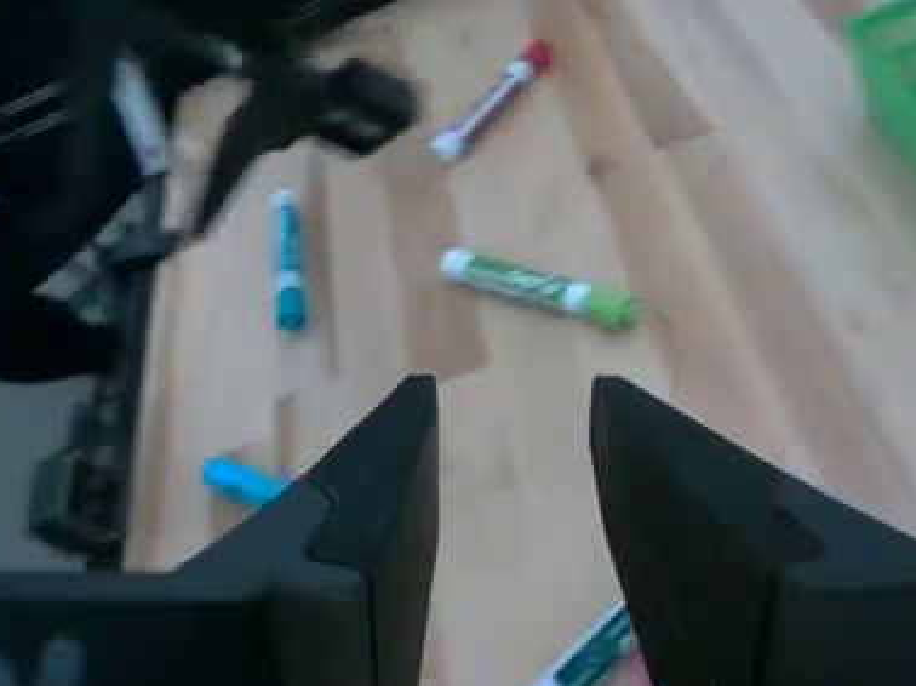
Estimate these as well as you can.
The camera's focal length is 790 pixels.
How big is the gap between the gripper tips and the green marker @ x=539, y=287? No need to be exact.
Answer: 33 cm
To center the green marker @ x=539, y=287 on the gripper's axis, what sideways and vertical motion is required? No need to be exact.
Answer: right: 4 cm, then down: 11 cm
